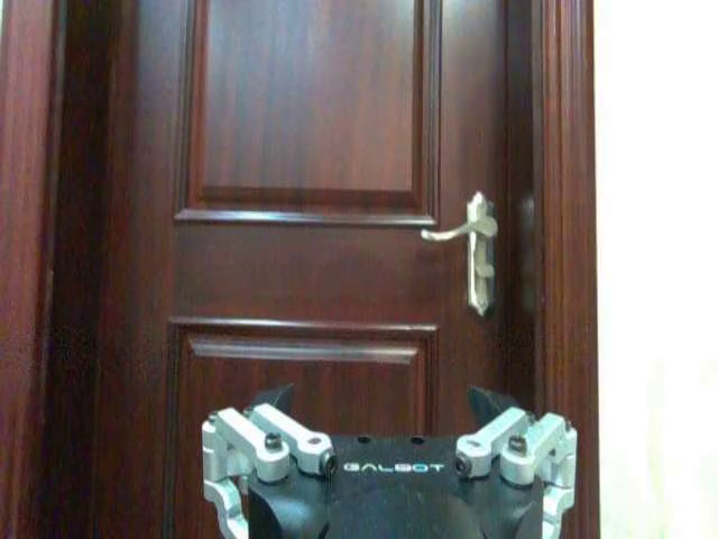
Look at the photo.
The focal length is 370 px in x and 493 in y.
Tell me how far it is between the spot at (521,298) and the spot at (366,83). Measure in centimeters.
Just about 36.1 centimeters.

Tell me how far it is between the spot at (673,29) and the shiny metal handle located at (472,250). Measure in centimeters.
Just about 35.7 centimeters.

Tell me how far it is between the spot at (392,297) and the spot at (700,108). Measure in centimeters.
Just about 47.8 centimeters.

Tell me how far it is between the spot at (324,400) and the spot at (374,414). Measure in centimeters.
Just about 8.2 centimeters.

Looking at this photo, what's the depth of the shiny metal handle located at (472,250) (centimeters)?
Around 58.4 centimeters.

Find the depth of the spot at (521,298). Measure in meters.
I'd say 0.541 meters.

